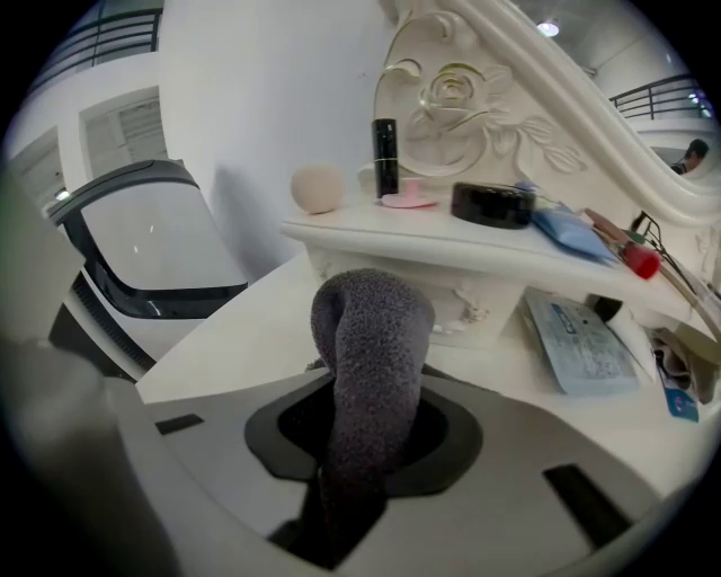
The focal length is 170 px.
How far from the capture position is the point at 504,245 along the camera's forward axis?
5.9cm

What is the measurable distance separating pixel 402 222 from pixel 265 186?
410 millimetres

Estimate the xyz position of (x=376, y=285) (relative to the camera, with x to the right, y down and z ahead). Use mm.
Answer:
(6, -1, 77)

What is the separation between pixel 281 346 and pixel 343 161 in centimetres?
26.5

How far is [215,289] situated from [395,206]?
42.1 centimetres

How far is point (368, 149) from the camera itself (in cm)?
19.8

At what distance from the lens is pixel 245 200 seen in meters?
0.400

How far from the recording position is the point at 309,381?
0.264 ft

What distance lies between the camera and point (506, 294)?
0.077 meters

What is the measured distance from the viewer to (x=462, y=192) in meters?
0.077

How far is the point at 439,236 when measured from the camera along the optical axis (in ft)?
0.224

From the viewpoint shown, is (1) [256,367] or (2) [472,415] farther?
(1) [256,367]

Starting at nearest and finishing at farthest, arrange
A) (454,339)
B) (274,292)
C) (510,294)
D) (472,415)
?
(472,415) → (510,294) → (454,339) → (274,292)

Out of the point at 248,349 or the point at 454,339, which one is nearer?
the point at 454,339

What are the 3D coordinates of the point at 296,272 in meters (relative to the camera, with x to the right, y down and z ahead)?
(-0.102, -0.024, 0.247)

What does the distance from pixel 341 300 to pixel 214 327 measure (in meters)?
0.191

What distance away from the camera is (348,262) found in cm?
11.2

